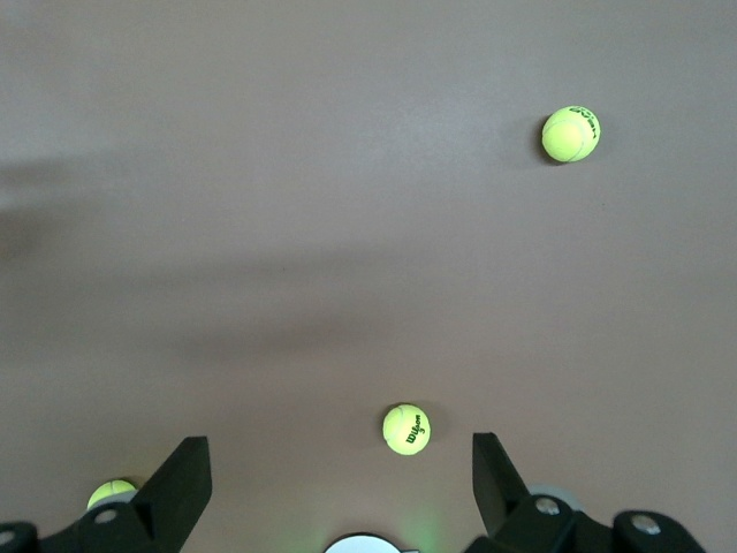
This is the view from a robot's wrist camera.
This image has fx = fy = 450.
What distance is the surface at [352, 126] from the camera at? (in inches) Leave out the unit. 23.1
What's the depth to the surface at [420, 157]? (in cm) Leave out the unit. 59.4
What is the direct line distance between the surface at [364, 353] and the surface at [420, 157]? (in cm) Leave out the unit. 28.8
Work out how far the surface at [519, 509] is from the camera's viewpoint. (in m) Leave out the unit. 0.106
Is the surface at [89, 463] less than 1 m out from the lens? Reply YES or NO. YES
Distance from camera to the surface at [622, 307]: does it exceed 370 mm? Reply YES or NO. YES
